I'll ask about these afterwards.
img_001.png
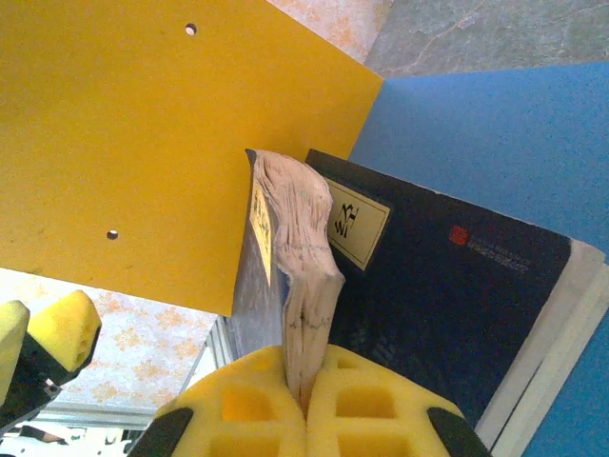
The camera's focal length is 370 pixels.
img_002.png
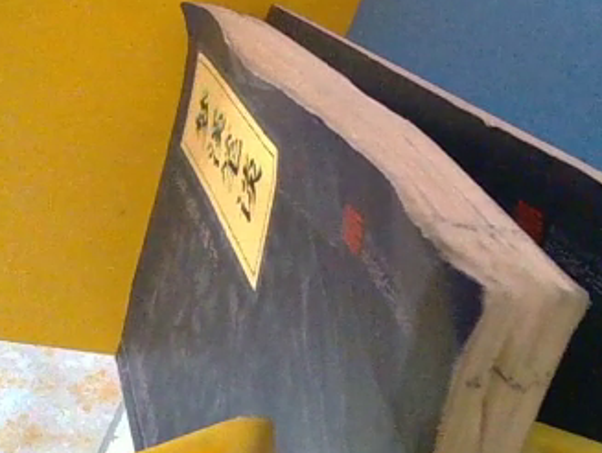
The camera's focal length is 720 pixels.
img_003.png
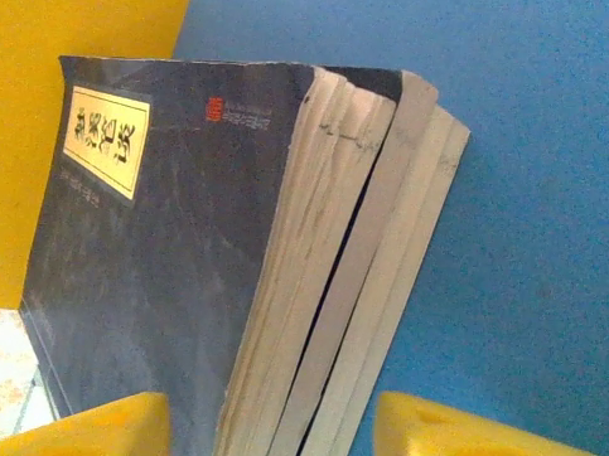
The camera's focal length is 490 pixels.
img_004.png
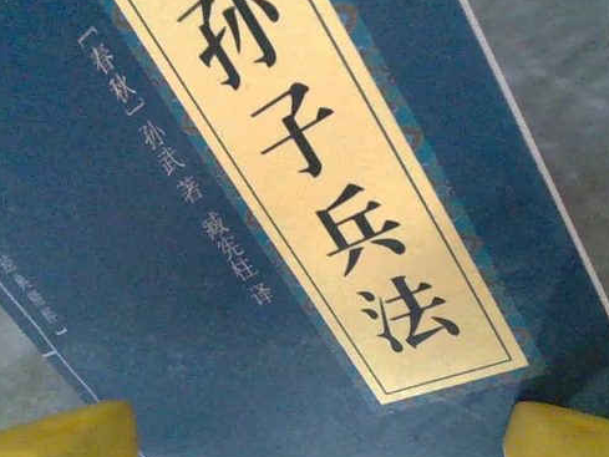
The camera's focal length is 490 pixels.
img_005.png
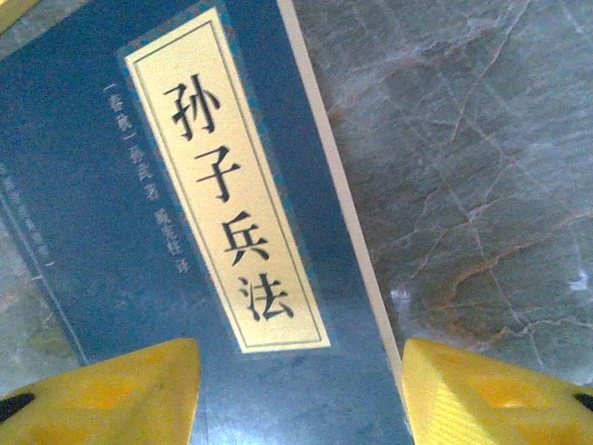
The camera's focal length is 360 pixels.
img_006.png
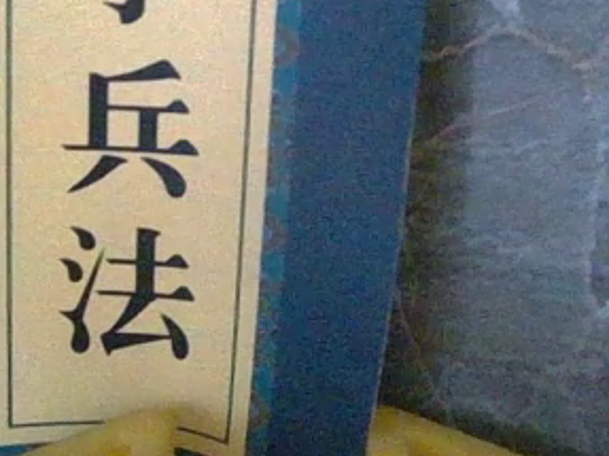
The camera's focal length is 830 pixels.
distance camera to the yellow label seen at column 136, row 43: 8.1 cm.
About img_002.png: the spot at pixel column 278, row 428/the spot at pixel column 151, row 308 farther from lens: The spot at pixel column 151, row 308.
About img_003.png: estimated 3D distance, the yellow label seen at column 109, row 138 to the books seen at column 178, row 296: 8.0 cm.
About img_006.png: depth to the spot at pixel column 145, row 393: 9.2 cm.
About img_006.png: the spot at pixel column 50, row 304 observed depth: 8.9 cm.
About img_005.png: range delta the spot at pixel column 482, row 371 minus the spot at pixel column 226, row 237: -4.3 cm.
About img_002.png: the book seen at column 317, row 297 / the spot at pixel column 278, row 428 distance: 2.3 cm.
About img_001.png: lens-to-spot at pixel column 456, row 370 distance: 11.5 cm.
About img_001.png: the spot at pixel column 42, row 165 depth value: 19.9 cm.
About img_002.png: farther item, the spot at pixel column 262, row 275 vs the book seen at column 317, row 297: The spot at pixel column 262, row 275.
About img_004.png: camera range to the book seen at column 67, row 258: 11.2 cm.
